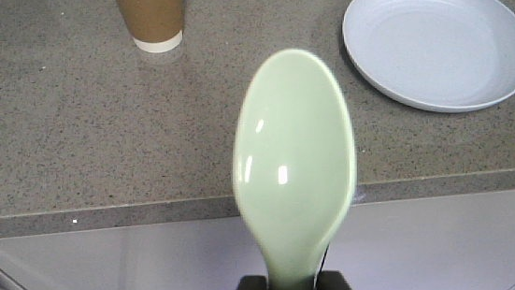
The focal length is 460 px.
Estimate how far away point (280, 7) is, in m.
0.598
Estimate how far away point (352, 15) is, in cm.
55.7
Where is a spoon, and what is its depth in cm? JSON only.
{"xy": [293, 161], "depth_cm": 12.4}
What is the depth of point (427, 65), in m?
0.544
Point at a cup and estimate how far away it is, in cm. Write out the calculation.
Pixel: (150, 7)
Edges: (123, 18), (182, 18)
Apparent size = 182 − 123 = 59 px
Physical size ≈ 6.4 cm
Depth = focal length × physical size ÷ apparent size = 460 × 6.4 ÷ 59 = 49.9 cm
